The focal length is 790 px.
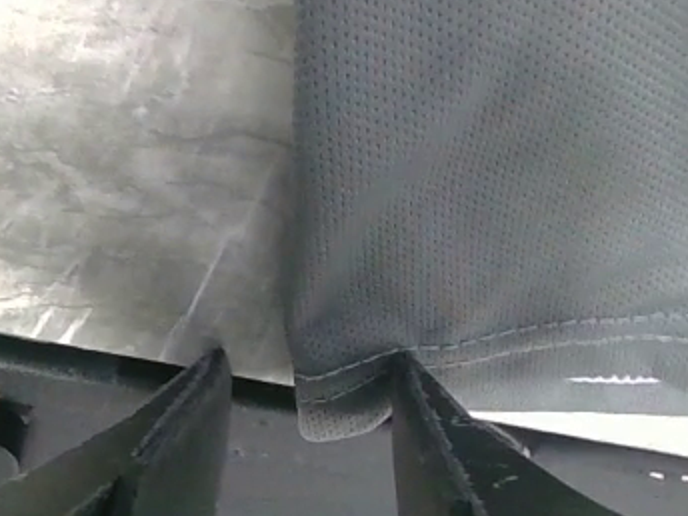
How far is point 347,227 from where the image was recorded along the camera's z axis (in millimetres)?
120

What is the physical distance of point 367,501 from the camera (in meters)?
0.184

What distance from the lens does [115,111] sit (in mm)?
109

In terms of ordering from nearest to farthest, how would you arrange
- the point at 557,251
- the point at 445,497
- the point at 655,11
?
the point at 445,497
the point at 655,11
the point at 557,251

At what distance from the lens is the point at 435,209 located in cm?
12.2

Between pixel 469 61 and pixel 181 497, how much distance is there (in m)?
0.070

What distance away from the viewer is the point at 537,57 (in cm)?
10.8

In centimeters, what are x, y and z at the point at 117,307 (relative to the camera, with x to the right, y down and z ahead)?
(-3.9, 0.8, 13.5)

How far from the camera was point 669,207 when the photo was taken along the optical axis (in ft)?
0.423

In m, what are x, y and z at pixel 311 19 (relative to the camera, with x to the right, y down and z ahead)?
(-0.004, -0.030, 0.099)

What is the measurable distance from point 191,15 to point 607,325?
95mm

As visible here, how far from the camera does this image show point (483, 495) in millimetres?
81

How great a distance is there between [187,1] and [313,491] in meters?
0.118

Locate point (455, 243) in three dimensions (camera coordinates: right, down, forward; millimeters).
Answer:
(18, -2, 127)

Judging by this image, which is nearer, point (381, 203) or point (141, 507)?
point (141, 507)

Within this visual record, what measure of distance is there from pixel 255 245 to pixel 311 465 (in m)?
0.064

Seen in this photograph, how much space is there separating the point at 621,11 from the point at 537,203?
0.032 metres

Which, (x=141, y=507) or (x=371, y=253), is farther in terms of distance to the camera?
(x=371, y=253)

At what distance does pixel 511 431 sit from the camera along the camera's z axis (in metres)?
0.177

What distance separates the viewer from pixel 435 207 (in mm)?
122

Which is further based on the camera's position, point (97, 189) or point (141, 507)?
point (97, 189)

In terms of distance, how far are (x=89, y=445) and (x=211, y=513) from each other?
0.127ft

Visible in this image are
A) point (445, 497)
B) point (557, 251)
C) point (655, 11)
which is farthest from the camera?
point (557, 251)
